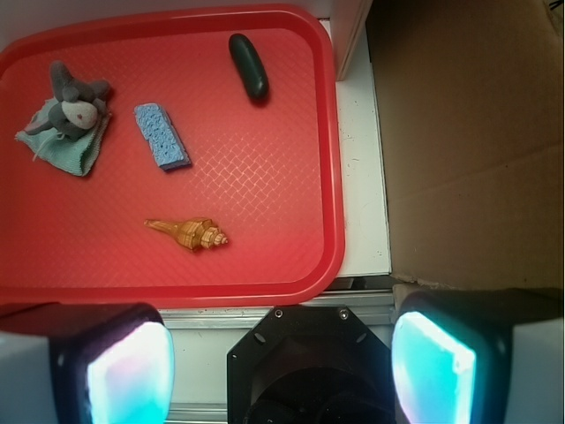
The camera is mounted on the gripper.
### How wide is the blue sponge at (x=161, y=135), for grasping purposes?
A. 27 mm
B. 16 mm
A.

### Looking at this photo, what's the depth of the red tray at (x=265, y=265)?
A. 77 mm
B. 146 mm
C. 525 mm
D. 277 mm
D.

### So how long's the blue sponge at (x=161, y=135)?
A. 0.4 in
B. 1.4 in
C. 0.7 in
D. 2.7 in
D.

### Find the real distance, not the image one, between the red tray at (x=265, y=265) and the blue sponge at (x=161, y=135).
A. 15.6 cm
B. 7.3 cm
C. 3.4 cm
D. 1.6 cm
A.

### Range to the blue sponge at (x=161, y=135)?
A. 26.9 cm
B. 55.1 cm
A.

